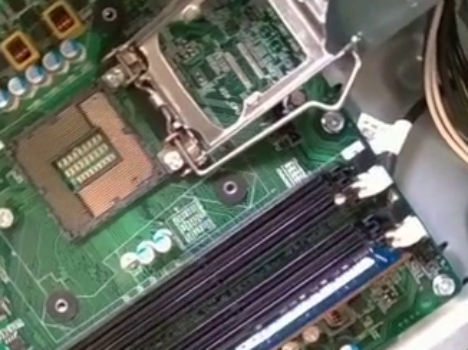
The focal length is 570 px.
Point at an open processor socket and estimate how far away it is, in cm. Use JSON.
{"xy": [89, 159], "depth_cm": 20.2}
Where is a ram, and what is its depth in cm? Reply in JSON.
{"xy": [312, 303], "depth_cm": 18.7}
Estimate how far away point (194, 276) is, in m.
0.201
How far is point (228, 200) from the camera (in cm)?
20.4
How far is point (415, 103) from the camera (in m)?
0.204
